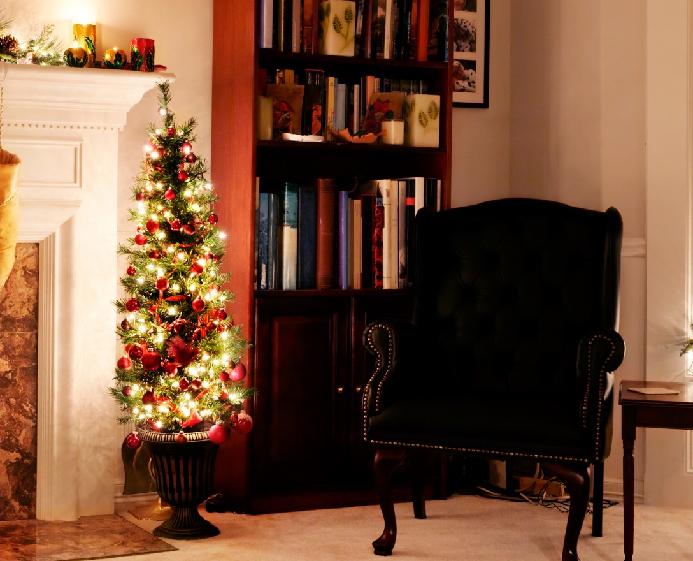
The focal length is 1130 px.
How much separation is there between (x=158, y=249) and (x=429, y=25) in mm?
1392

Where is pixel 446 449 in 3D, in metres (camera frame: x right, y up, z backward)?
(0.30, -0.51, -3.44)

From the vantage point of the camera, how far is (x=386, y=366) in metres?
3.63

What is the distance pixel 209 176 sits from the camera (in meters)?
4.29

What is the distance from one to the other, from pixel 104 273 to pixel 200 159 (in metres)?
0.53

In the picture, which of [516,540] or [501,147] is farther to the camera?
[501,147]

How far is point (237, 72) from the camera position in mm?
4044

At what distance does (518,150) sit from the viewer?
186 inches

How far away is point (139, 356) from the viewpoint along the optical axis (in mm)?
3720

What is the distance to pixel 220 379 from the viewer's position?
3.75 m

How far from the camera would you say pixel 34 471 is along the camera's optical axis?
3915mm

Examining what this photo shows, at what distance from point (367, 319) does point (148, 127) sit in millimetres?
1065

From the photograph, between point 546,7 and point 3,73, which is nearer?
point 3,73

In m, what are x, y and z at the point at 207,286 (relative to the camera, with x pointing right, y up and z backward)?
(-0.46, -0.02, -3.74)

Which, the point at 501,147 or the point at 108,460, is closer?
the point at 108,460

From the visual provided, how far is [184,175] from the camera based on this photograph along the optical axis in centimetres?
376

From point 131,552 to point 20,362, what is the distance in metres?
0.80

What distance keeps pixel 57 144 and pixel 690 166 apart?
2295 millimetres

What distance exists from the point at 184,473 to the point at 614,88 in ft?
7.06

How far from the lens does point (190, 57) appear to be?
4.21 metres

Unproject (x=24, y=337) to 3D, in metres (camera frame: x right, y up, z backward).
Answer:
(-1.09, -0.19, -3.90)
